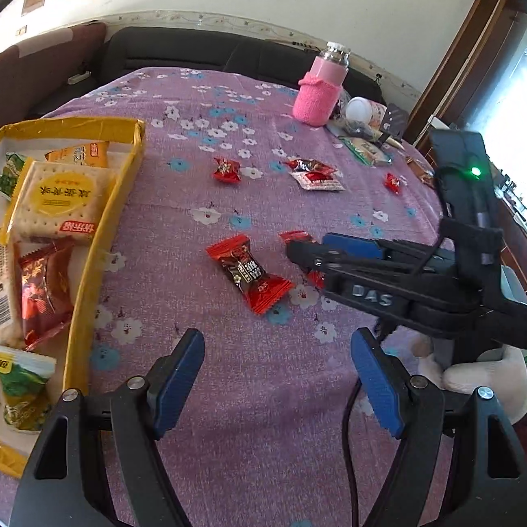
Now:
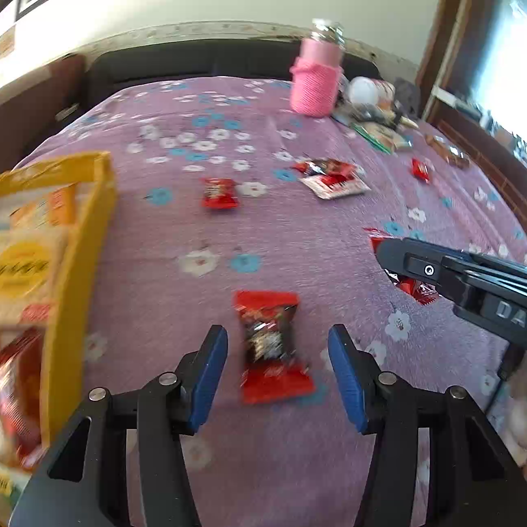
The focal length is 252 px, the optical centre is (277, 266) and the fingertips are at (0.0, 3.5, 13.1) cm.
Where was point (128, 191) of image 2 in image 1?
[152, 156]
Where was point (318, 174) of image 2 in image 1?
[304, 171]
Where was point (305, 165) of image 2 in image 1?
[295, 162]
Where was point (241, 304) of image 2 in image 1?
[235, 245]
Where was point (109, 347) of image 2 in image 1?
[129, 263]
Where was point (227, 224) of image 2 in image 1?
[229, 193]
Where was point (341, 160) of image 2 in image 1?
[325, 163]
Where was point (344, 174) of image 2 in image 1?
[325, 174]
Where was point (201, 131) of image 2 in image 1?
[215, 120]
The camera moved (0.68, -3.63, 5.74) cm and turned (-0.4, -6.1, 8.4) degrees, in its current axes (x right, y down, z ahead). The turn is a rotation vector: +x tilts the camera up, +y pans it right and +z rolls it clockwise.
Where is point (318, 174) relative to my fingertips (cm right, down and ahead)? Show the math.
Same point in image 1: (304, 171)
Lens distortion: too large to triangulate
Estimated depth ≈ 24.4 cm
Right of the camera ≈ 4.2 cm
Down from the camera ≈ -9.4 cm
Offset = (right, down, depth) - fingertips = (4.2, -9.4, 24.4) - (0.0, 3.5, 13.1) = (4.2, -12.9, 11.3) cm
Is that point where the fingertips would close? no
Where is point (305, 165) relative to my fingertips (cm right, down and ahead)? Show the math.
Same point in image 1: (295, 162)
Lens distortion: too large to triangulate
Estimated depth ≈ 25.4 cm
Right of the camera ≈ 3.0 cm
Down from the camera ≈ -10.8 cm
Offset = (right, down, depth) - fingertips = (3.0, -10.8, 25.4) - (0.0, 3.5, 13.1) = (3.0, -14.3, 12.3) cm
Is that point where the fingertips would close? no
